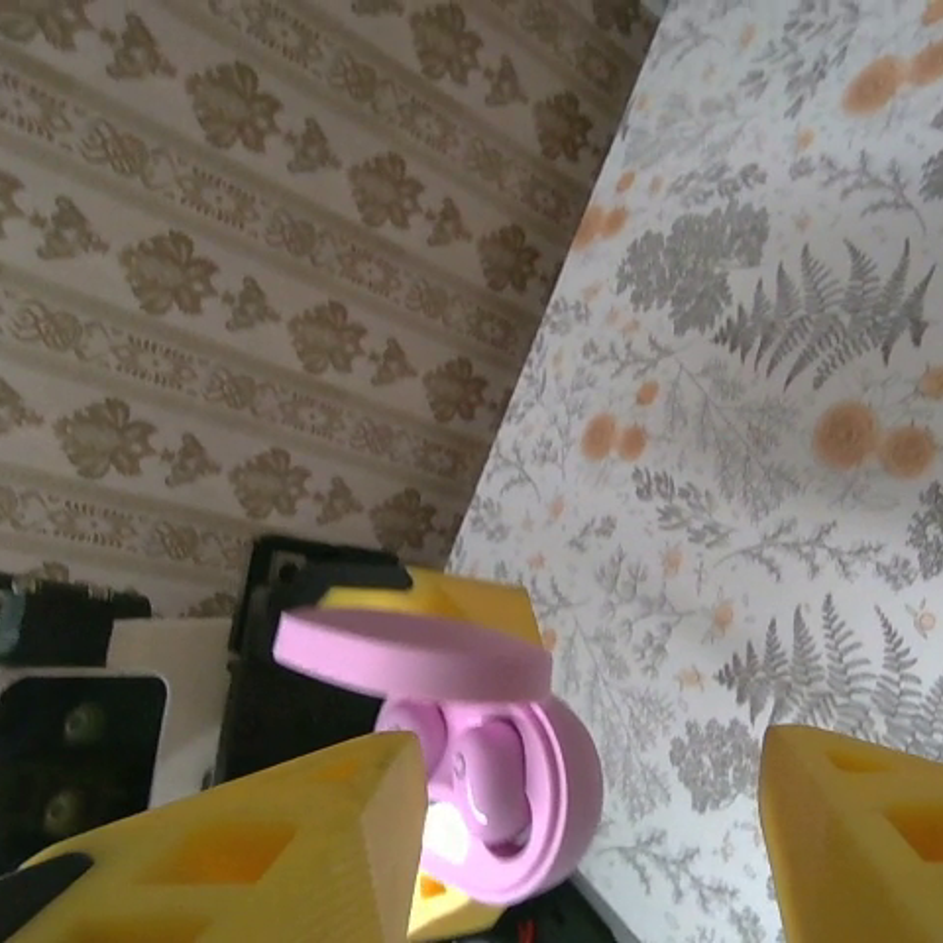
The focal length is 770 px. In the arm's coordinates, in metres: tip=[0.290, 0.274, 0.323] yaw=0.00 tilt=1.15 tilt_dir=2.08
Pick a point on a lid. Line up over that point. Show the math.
Lid: at (374, 653)
Spot straight below the gripper: right of the image
Error right in the image ~ -0.042 m
Error up in the image ~ 0.021 m
Image right, in the arm's axes = (cos(yaw), sin(yaw)) = (cos(0.00), sin(0.00)) = (1.000, 0.000)
Image up, in the arm's axes = (-sin(yaw), cos(yaw)) = (0.000, 1.000)
Move = error right * image right + error up * image up = -0.042 * (1.000, 0.000) + 0.021 * (0.000, 1.000) = (-0.042, 0.021) m
New position = tip + move = (0.290, 0.274) + (-0.042, 0.021) = (0.248, 0.295) m
Distance to move = sqrt((-0.042)**2 + 0.021**2) = 0.047 m
Lined up already (within 0.02 m)? 0.047 >= 0.02, so no
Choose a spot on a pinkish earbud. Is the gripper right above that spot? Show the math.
Pinkish earbud: at (488, 755)
Spot straight below the gripper: right of the image
Error right in the image ~ -0.047 m
Error up in the image ~ 0.008 m
Image right, in the arm's axes = (cos(yaw), sin(yaw)) = (cos(0.00), sin(0.00)) = (1.000, 0.000)
Image up, in the arm's axes = (-sin(yaw), cos(yaw)) = (0.000, 1.000)
Move = error right * image right + error up * image up = -0.047 * (1.000, 0.000) + 0.008 * (0.000, 1.000) = (-0.047, 0.008) m
New position = tip + move = (0.290, 0.274) + (-0.047, 0.008) = (0.243, 0.282) m
Distance to move = sqrt((-0.047)**2 + 0.008**2) = 0.048 m
Lined up (within 0.02 m)? 0.048 >= 0.02, so no
